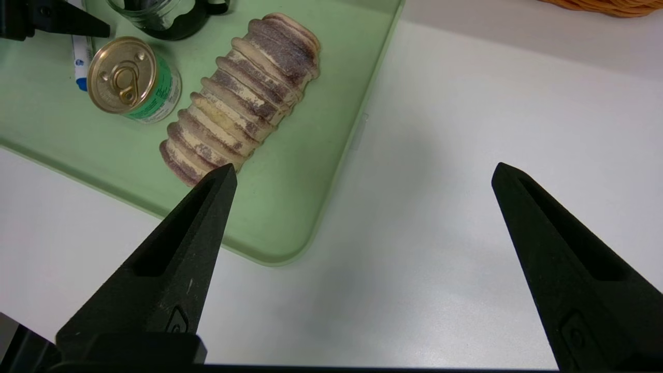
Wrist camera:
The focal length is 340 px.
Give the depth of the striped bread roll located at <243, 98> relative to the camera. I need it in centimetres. 24.8 centimetres
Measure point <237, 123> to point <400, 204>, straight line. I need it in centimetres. 13.7 centimetres
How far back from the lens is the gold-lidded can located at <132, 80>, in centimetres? 27.5 centimetres
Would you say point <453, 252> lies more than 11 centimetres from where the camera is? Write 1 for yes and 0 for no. 1
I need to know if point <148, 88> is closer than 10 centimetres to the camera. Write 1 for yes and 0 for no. 0
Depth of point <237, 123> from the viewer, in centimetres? 25.0 centimetres
